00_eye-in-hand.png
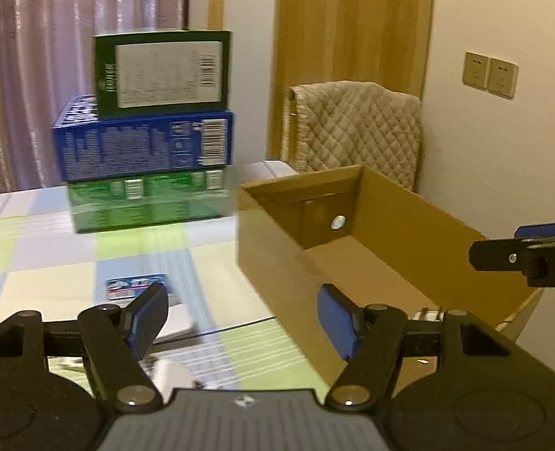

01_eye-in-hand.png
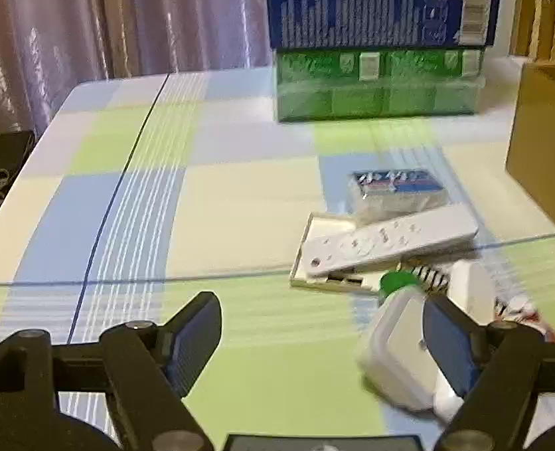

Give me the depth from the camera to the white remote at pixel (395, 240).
39.3 cm
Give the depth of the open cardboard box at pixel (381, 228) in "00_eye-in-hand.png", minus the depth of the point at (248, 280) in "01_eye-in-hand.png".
14.8 cm
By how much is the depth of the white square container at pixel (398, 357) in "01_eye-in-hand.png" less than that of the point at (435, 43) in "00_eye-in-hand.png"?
61.6 cm
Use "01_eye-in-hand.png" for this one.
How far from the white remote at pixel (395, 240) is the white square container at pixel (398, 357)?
13.7 cm
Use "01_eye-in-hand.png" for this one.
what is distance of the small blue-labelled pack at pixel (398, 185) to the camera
42.9 cm
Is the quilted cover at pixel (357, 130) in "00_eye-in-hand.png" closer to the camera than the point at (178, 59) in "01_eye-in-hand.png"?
yes
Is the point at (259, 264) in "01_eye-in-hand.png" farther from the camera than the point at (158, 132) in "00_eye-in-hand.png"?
no
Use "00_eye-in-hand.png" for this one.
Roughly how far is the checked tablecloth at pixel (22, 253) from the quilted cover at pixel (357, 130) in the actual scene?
76.0 cm
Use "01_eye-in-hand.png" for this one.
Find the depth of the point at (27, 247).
44.0 cm
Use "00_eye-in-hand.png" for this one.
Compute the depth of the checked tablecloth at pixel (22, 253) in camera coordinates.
47.9 cm
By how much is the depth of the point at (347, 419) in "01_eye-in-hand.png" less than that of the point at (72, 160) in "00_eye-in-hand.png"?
18.3 cm
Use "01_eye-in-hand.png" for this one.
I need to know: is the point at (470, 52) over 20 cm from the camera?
yes
